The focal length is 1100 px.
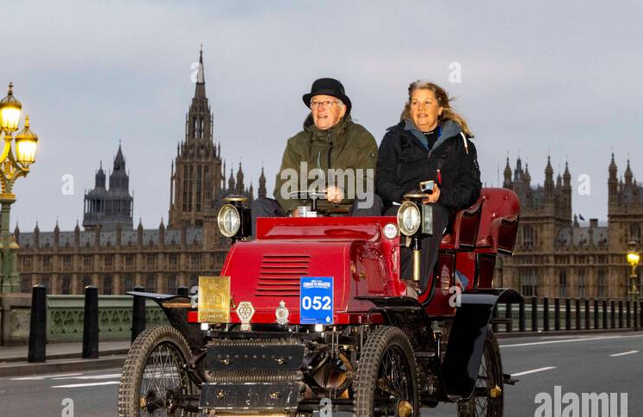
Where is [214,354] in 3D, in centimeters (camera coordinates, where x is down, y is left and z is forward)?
(76, 56, 577)

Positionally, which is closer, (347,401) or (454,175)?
(347,401)

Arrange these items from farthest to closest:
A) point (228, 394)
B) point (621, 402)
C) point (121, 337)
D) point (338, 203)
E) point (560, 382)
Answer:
point (121, 337) > point (560, 382) > point (621, 402) > point (338, 203) > point (228, 394)

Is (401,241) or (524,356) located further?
(524,356)

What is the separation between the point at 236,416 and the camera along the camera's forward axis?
18.3ft

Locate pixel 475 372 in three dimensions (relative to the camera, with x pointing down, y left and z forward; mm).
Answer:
(972, -914, 6509)

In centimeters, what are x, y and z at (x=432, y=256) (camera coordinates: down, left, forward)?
(29, -67, 659)

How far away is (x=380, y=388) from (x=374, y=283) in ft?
2.55

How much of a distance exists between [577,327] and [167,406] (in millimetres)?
36408

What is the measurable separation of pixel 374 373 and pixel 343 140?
209 centimetres

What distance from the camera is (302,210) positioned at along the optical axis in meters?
6.60

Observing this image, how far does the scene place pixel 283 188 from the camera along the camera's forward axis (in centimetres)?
705

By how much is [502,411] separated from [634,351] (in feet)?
48.3

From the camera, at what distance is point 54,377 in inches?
591

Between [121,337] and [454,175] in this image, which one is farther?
[121,337]

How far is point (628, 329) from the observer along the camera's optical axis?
147 ft

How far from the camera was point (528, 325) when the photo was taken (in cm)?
4645

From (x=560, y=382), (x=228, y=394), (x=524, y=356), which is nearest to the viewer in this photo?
(x=228, y=394)

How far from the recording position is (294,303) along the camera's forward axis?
582cm

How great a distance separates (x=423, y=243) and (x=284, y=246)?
940 millimetres

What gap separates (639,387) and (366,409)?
317 inches

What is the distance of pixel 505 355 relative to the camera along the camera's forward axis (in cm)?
1974

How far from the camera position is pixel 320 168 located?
23.1 ft
